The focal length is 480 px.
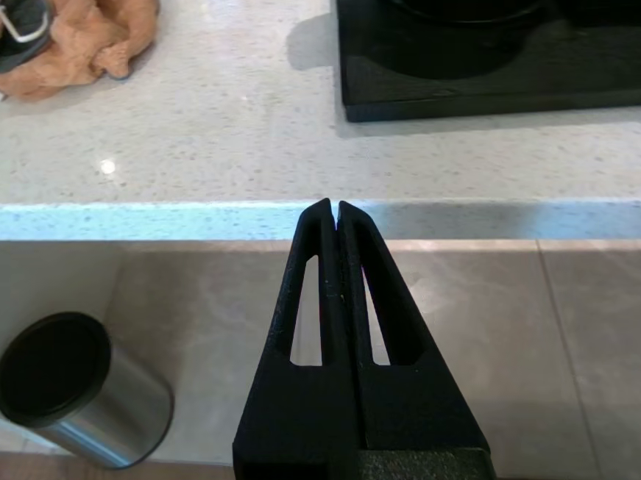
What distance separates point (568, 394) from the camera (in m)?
1.014

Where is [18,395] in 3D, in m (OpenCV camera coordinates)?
(-0.519, 0.268, 0.787)

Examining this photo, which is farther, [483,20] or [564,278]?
[564,278]

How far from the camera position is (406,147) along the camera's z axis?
0.314m

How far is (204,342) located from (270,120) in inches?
34.80

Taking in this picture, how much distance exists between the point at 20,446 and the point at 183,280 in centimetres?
52.4

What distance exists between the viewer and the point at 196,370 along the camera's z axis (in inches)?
42.93

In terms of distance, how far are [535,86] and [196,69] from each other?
0.247 m

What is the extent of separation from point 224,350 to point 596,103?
0.952 metres

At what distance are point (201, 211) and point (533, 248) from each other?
105.5 cm

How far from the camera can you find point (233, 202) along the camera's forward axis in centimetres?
29.6

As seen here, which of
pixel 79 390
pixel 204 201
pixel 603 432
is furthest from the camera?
pixel 603 432

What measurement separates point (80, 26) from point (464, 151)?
11.53 inches

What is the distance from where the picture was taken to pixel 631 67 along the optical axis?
1.083ft

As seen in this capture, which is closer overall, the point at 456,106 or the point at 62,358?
the point at 456,106

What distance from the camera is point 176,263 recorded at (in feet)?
4.016

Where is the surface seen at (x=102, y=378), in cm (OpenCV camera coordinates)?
(-37.6, 24.0, 80.1)

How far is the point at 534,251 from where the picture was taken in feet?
3.850

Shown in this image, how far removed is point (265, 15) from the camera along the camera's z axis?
410 millimetres

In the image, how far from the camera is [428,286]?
45.16 inches

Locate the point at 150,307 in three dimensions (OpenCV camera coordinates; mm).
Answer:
(-425, 169, 1171)

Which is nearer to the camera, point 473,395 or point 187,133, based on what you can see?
point 187,133

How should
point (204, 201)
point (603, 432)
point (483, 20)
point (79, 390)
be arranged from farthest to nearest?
point (603, 432), point (79, 390), point (483, 20), point (204, 201)
